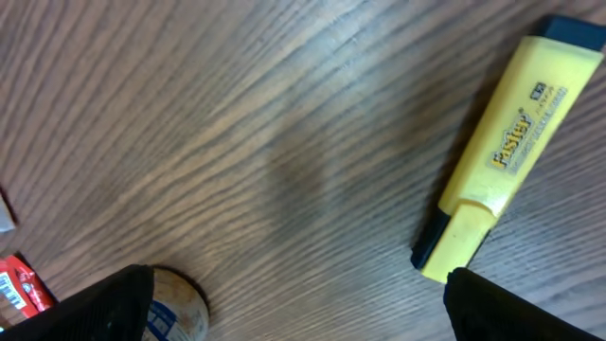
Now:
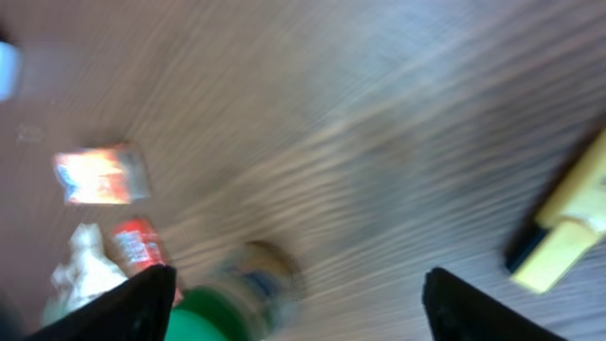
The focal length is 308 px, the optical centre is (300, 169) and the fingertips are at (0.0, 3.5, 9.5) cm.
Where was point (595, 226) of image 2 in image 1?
[491, 206]
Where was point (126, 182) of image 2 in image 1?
out of view
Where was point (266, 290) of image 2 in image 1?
[168, 323]
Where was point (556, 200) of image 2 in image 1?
[454, 182]
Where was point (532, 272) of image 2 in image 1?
[437, 263]
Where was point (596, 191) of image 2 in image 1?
[487, 169]
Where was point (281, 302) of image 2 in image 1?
[189, 334]
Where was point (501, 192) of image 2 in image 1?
[403, 180]
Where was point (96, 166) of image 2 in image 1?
out of view
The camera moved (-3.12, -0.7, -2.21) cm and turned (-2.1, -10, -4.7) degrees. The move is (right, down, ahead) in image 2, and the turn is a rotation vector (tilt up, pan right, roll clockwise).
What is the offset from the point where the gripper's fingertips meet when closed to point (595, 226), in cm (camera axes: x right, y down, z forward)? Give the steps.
In image 1: (491, 206)
Lens distortion: small
Without the rotation = (491, 206) rotated by (2.1, 10, 4.7) degrees = (570, 219)
Shift in x = 570 - 595 = -25 px
Pixels from centre = 570 - 300 = 270 px
Depth = (focal length × move right - pixels from centre × move ahead) / shift = (308 × (-3.12) - 270 × (-2.21)) / (-25) = (-960.96 - (-596.7)) / (-25) = -364.26 / (-25) = 14.6 cm
Right of the camera ≈ 14.1 cm
Down from the camera ≈ 2.8 cm
From the fingertips = (right, down, depth) - fingertips = (14.1, 2.8, 14.6) - (0.0, 3.5, 9.5) = (14.1, -0.7, 5.1) cm
Between the fingers? no
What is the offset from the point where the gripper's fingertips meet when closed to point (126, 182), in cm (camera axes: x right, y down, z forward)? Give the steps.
In image 1: out of view, so can't triangulate
Depth by eye ≈ 27.9 cm
Right of the camera = (x - centre x) × depth / focal length = (126 - 300) × 27.9 / 308 = -15.8 cm
Down from the camera = (y - centre y) × depth / focal length = (182 - 169) × 27.9 / 308 = 1.2 cm
From the fingertips = (right, down, depth) - fingertips = (-15.8, 1.2, 27.9) - (0.0, 3.5, 9.5) = (-15.8, -2.3, 18.4) cm
Between the fingers? no
